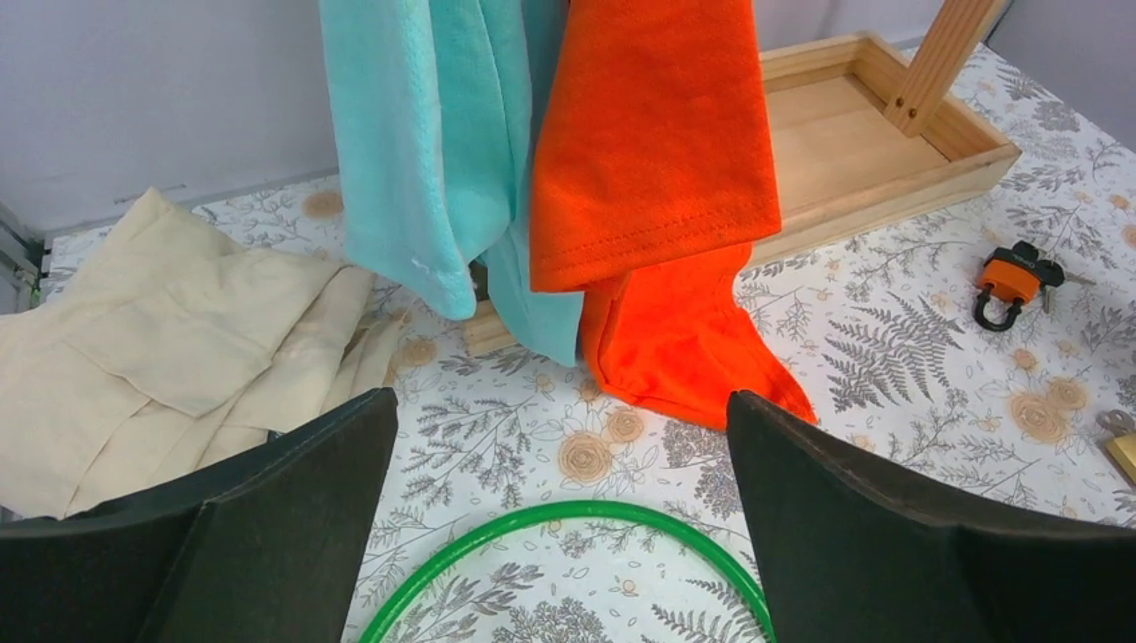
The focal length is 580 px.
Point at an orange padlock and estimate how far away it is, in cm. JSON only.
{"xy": [1010, 281], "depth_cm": 50.9}
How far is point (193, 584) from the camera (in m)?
0.069
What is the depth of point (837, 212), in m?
0.509
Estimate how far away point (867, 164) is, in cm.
61.2
